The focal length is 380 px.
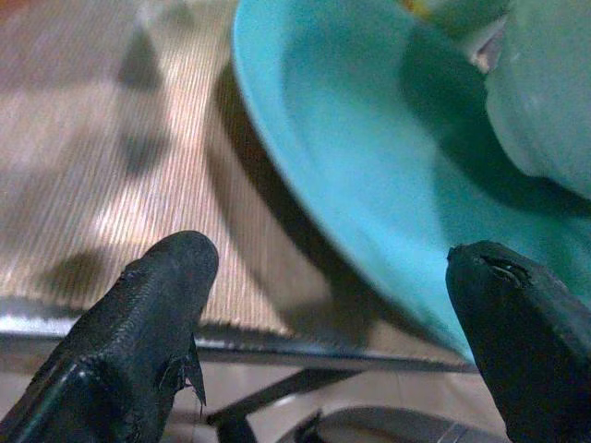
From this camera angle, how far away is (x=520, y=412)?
6.9cm

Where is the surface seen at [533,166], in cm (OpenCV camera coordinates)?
(12.0, -2.9, 19.1)

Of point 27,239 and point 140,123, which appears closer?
point 27,239

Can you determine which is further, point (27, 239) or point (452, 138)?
point (452, 138)

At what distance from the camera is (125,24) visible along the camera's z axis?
0.151m

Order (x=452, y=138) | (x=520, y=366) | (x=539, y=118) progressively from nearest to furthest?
(x=520, y=366) < (x=539, y=118) < (x=452, y=138)

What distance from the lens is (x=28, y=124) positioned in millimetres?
108

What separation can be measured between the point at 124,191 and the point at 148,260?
0.045 meters

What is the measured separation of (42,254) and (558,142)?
203mm

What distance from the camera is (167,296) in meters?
0.072

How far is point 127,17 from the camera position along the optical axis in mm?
154

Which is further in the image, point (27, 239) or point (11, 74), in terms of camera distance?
point (11, 74)

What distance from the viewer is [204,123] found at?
14.3cm

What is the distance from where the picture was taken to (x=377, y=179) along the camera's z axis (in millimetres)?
169

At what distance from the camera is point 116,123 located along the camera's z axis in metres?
0.124

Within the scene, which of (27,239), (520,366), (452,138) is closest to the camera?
(520,366)

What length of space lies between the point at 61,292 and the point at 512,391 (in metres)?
0.102

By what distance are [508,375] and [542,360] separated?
0.033ft

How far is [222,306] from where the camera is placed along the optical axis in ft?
0.356

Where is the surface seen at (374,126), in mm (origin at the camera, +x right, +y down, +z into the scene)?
(38, -48, 188)

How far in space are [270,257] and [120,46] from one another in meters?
0.101

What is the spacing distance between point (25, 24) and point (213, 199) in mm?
89

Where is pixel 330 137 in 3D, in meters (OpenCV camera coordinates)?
(0.013, -0.038, 0.165)
